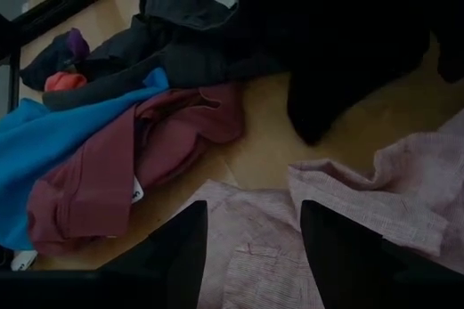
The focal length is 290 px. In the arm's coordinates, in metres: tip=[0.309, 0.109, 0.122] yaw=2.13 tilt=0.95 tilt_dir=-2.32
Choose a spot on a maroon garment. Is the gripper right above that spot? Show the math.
Maroon garment: pixel (191, 117)
Spot straight below the gripper: (289, 257)
Gap right in the image ≈ -0.077 m
Gap up in the image ≈ 0.135 m
Image right, in the arm's axes = (cos(yaw), sin(yaw)) = (cos(2.13), sin(2.13)) = (-0.531, 0.848)
Image up, in the arm's axes = (-sin(yaw), cos(yaw)) = (-0.848, -0.531)
Move = gap right · image right + gap up · image up = -0.077 · (-0.531, 0.848) + 0.135 · (-0.848, -0.531) = (-0.074, -0.137) m
Goal = tip + move = (0.309, 0.109) + (-0.074, -0.137) = (0.235, -0.028) m
Length of the move = √((-0.074)² + (-0.137)²) = 0.156 m
Lined up (within 0.02 m)? 0.156 ≥ 0.02, so no
